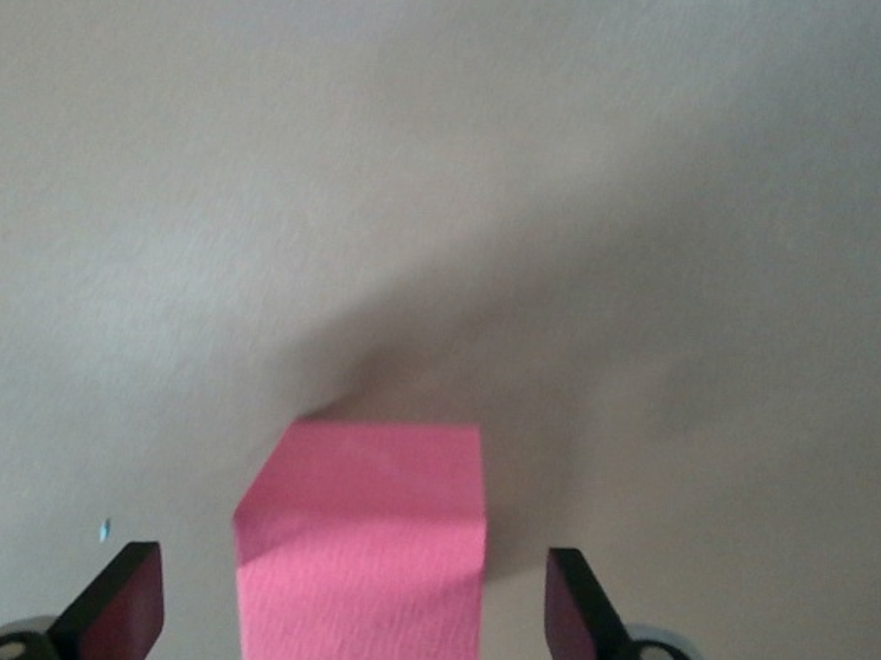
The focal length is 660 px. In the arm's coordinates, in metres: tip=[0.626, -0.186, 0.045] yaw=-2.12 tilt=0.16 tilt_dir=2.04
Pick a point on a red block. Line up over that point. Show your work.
Red block: pixel (359, 588)
Where the gripper would land: (355, 580)
Gap right in the picture ≈ 0.003 m
Gap up in the picture ≈ 0.003 m
Picture right, in the arm's axes = (cos(yaw), sin(yaw)) = (cos(-2.12), sin(-2.12)) = (-0.522, -0.853)
Picture up, in the arm's axes = (-sin(yaw), cos(yaw)) = (0.853, -0.522)
Move = gap right · picture right + gap up · picture up = 0.003 · (-0.522, -0.853) + 0.003 · (0.853, -0.522) = (0.001, -0.004) m
Target = tip + move = (0.626, -0.186) + (0.001, -0.004) = (0.627, -0.190) m
Length of the move = √(0.001² + (-0.004)²) = 0.004 m
Lined up before the move (within 0.02 m)? 0.004 < 0.02, so yes
